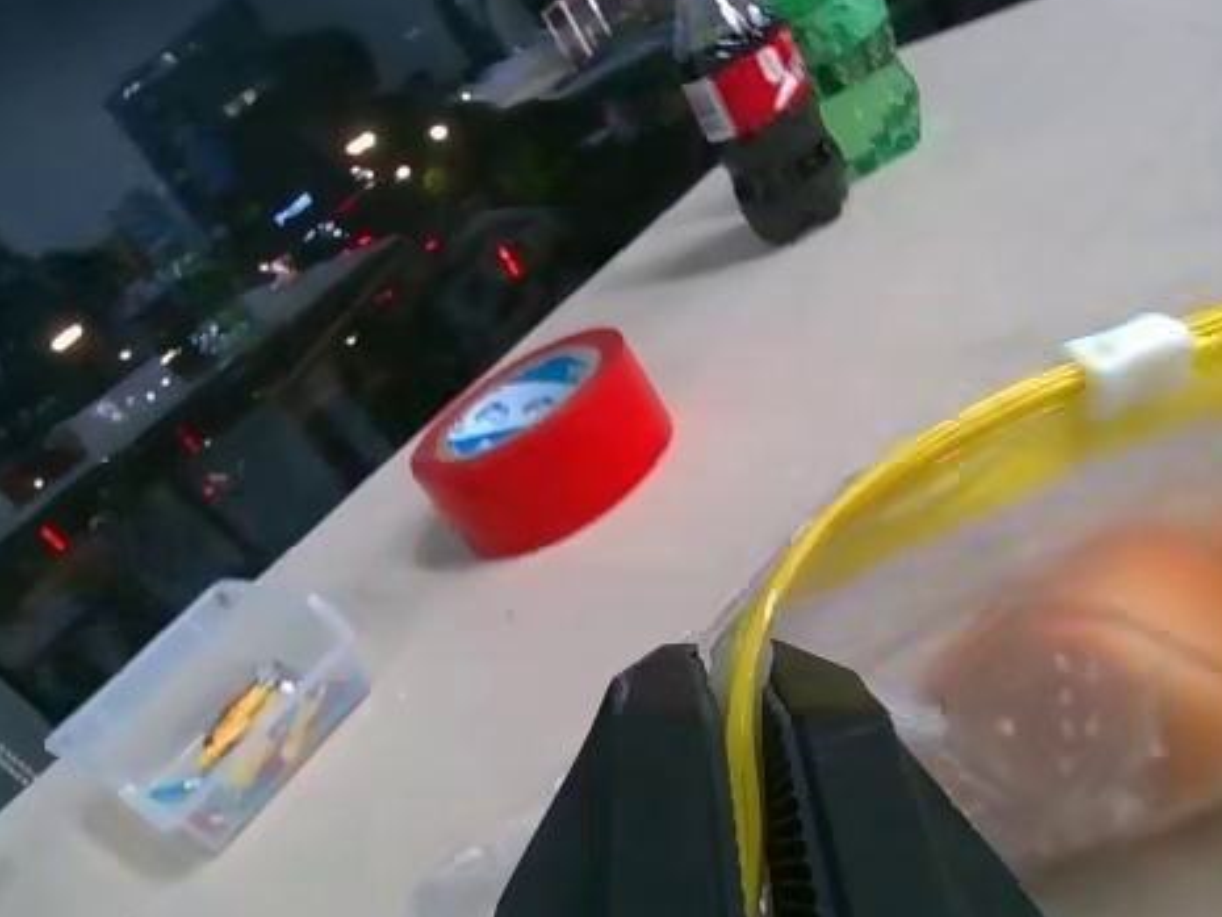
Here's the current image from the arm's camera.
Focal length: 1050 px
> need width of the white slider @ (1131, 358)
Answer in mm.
13 millimeters
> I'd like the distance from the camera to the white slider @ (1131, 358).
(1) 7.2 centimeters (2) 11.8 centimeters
(2)
